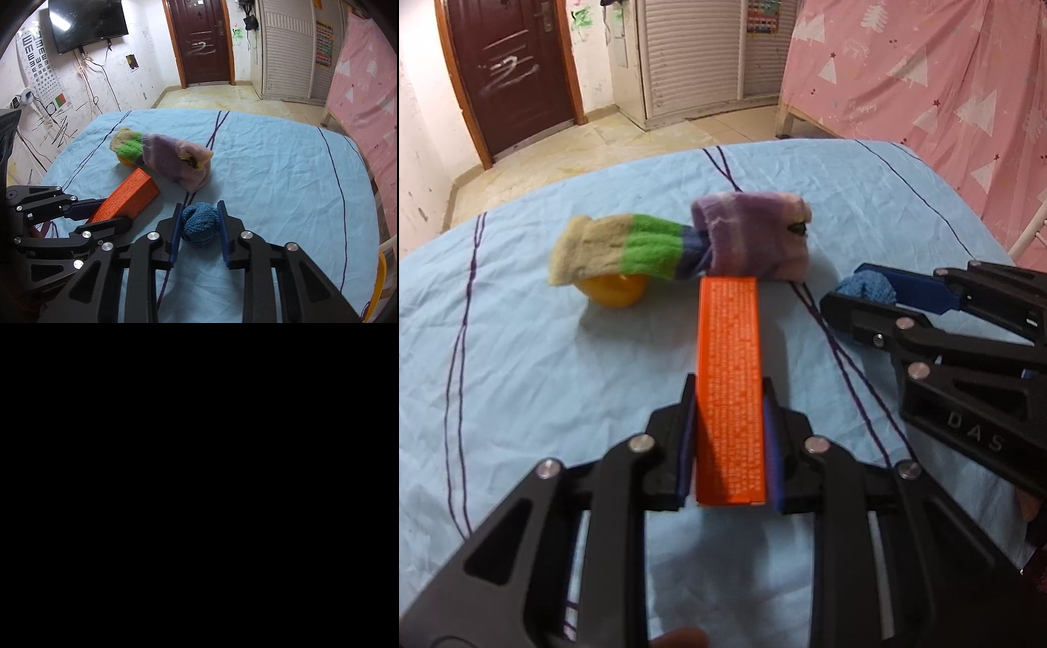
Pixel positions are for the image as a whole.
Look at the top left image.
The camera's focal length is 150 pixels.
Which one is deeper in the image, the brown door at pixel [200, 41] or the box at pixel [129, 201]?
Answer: the brown door
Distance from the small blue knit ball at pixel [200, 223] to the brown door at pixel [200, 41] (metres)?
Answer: roughly 2.524 m
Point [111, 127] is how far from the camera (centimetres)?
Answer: roughly 26.2 cm
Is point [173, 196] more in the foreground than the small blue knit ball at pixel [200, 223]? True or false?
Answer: false
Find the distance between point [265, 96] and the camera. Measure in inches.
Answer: roughly 68.2 in
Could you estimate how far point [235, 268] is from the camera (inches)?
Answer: roughly 2.6 in
